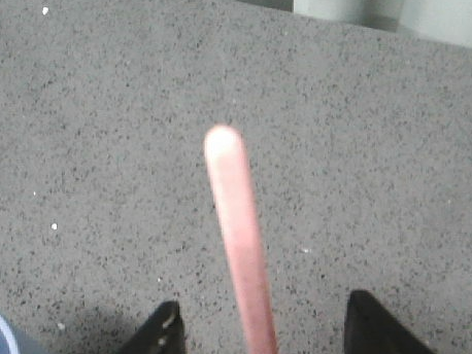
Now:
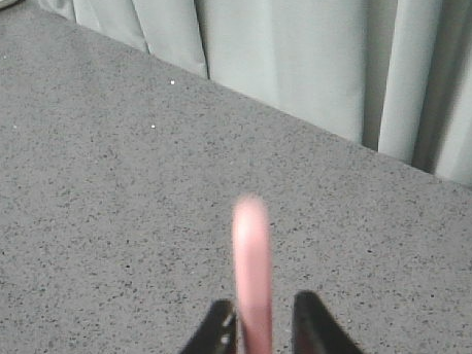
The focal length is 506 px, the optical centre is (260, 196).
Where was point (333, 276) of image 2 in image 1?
[90, 120]
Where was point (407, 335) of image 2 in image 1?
[162, 155]
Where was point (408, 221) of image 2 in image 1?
[165, 48]
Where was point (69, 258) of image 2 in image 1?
out of view
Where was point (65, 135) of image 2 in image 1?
out of view
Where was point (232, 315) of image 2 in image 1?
on the gripper
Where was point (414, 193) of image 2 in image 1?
[171, 18]
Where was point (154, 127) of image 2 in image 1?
out of view
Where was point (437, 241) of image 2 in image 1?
[193, 60]
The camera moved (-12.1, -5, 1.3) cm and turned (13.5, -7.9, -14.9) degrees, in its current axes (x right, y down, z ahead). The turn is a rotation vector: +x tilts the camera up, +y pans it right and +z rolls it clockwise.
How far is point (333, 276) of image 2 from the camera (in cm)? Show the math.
Same point in image 1: (90, 120)
Lens distortion: small
Without the rotation = (90, 120) rotated by (-13.5, 7.9, 14.9) degrees = (175, 209)
Parallax in x = 175 - 333 = -158 px
Pixels from centre = 175 - 260 = -85 px
Depth = (focal length * move right - pixels from centre * move ahead) / parallax = (506 * (-12.1) - (-85) * 1.3) / (-158) = (-6122.6 - (-110.5)) / (-158) = -6012.1 / (-158) = 38.1 cm
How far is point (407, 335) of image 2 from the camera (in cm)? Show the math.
Same point in image 1: (162, 155)
Lens distortion: small
Without the rotation = (162, 155) rotated by (-13.5, 7.9, 14.9) degrees = (230, 259)
Parallax in x = 230 - 407 = -177 px
Pixels from centre = 230 - 260 = -30 px
Depth = (focal length * move right - pixels from centre * move ahead) / parallax = (506 * (-12.1) - (-30) * 1.3) / (-177) = (-6122.6 - (-39)) / (-177) = -6083.6 / (-177) = 34.4 cm
